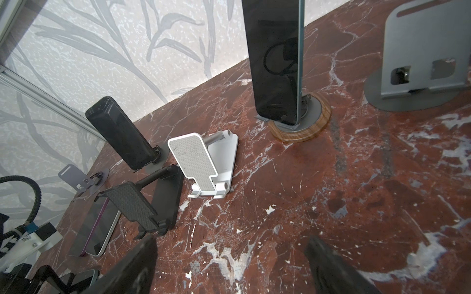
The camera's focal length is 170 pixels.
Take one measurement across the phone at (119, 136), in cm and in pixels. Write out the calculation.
Physical size: about 7.0 cm
Opposite edges: (110, 145), (134, 124)
Size in pixels = sqrt((134 - 110)^2 + (145 - 124)^2) = 32 px
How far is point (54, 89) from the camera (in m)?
0.620
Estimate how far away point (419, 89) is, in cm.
17.1
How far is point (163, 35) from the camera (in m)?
0.469
